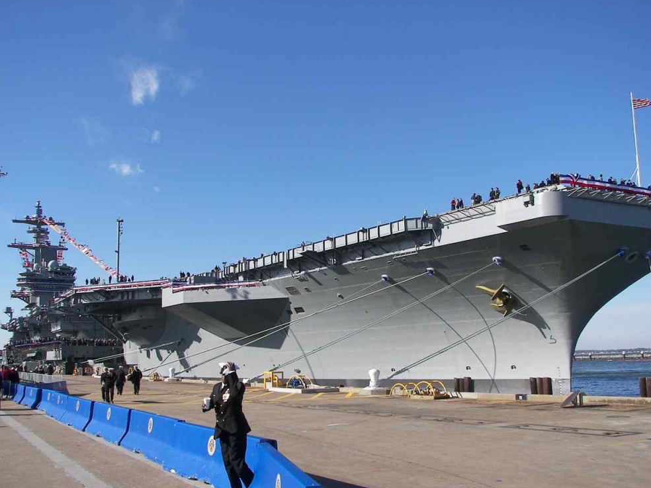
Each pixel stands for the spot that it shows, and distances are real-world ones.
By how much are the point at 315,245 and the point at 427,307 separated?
4.96 metres

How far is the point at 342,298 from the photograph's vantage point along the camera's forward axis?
21884mm

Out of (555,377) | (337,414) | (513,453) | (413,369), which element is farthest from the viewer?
(413,369)

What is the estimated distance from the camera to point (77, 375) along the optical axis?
4554 centimetres

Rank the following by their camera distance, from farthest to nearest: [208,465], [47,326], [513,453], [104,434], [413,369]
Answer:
[47,326]
[413,369]
[104,434]
[513,453]
[208,465]

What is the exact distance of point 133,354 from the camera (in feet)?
133

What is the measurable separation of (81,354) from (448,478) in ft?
167

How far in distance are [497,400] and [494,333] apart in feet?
8.29

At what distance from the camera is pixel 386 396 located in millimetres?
18389

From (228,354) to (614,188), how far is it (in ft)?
61.1

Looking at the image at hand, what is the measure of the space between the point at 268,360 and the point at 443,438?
17.6m

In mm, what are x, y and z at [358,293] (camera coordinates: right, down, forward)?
(1185, 1750, 21039)

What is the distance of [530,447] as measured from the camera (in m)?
7.98

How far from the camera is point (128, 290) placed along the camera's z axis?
3341cm

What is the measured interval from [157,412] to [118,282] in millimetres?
21601

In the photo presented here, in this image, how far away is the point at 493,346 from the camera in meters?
18.0

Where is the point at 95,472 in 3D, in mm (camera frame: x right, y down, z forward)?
(-2646, 2632, 6835)

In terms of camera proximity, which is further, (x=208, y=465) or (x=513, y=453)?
(x=513, y=453)

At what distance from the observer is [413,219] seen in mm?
18352

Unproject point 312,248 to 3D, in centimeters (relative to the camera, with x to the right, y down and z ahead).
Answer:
(-48, 16, 2194)

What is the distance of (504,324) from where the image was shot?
17711 mm

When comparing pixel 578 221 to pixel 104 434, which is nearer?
pixel 104 434

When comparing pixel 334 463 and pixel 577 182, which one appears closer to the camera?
pixel 334 463
